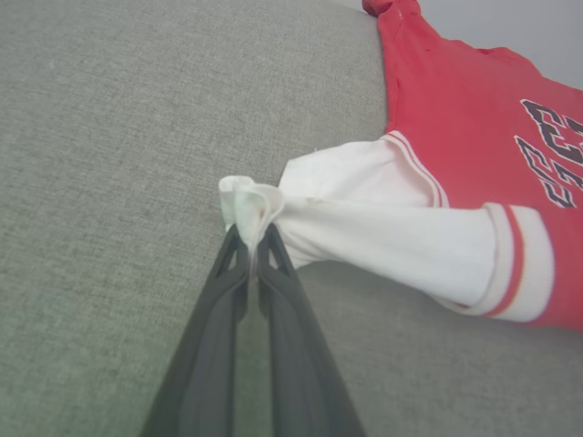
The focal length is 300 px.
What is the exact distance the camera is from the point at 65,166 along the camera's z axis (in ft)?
0.395

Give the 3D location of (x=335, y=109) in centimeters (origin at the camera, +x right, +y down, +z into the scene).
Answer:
(2.7, -6.9, 18.7)

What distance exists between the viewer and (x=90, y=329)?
0.322 feet

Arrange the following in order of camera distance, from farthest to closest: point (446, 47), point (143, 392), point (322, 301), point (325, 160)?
point (446, 47) > point (325, 160) > point (322, 301) > point (143, 392)

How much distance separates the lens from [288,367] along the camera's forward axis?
62 mm

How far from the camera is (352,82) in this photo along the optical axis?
21.0 centimetres

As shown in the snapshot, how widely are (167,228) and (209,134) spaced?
57 mm

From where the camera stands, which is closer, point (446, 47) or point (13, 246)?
point (13, 246)

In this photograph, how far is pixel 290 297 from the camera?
73 mm

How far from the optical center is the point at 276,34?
0.725 ft

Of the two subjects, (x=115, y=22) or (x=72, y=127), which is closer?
(x=72, y=127)

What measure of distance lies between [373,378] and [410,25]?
0.314 metres

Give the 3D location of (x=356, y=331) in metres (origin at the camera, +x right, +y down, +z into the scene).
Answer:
(0.026, 0.046, 0.126)

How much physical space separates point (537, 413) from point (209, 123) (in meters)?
0.203

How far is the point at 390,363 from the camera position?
124 millimetres

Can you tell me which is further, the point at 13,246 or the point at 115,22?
the point at 115,22

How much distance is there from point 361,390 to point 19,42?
25.2cm

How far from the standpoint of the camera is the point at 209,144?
147 millimetres

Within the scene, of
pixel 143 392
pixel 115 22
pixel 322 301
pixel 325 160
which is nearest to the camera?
pixel 143 392

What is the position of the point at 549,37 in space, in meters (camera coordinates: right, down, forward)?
(0.433, -0.303, 0.502)

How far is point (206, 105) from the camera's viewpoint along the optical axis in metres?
0.159

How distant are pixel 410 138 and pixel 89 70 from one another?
193 mm

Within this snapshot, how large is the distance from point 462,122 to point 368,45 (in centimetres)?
10.3
